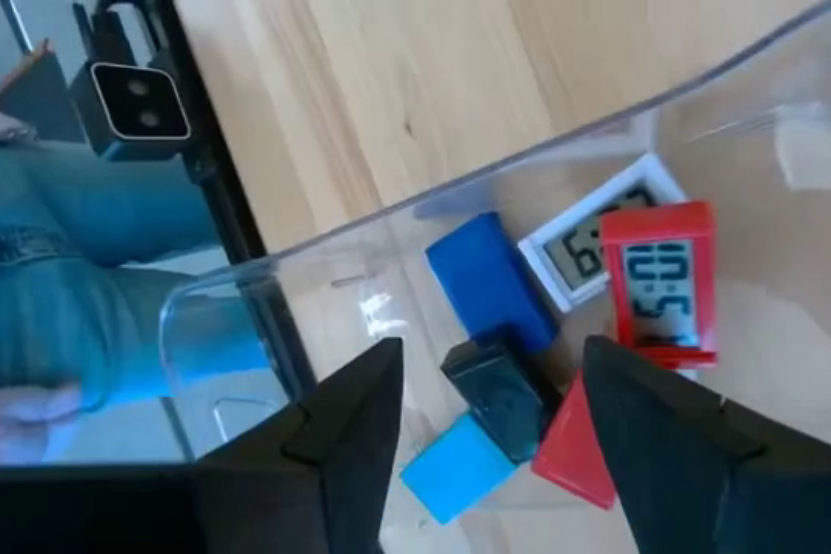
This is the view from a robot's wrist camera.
Q: If this photo were flipped top-to-bottom, on which side would the red clock at (660, 288) appear, right or left?
A: right
Q: If a pointer landed on the light blue block at (457, 465) when it was meant for the white clock at (585, 245), which direction would correct it, left or right?
A: right
Q: Suppose two grippers wait at opposite side edges of the image. Which one, left or right, has the longer reach to the white clock at (585, 245)?
A: left
Q: To make the black block at (496, 394)'s bounding box enclose the red clock at (660, 288) as well, do you extend it on the left or right side?
A: right
